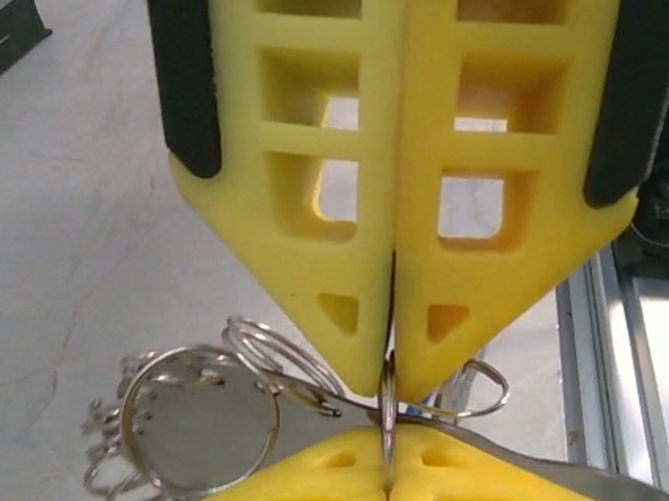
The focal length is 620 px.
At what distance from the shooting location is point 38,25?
500 millimetres

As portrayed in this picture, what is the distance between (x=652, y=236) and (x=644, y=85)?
1.018 feet

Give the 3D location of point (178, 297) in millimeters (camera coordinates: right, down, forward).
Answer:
(-81, 24, 329)

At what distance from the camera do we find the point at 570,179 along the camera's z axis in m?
0.06

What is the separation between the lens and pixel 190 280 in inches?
13.26

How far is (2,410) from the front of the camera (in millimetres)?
288

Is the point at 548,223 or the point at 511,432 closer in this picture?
the point at 548,223

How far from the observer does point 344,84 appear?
0.07 meters

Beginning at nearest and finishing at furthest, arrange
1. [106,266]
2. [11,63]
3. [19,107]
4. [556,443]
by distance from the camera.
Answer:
[556,443], [106,266], [19,107], [11,63]

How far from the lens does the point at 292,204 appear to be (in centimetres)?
7.2

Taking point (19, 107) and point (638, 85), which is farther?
point (19, 107)

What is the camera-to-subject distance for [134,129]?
427mm

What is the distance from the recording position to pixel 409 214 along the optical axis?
0.217 ft

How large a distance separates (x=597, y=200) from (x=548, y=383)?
0.25 meters

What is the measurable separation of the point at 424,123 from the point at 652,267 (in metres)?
0.31

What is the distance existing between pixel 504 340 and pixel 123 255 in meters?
0.21

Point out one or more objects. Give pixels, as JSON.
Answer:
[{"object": "keyring", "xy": [275, 357]}]

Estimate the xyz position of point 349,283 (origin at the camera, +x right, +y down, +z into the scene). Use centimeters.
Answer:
(0.2, 0.4, 7.1)
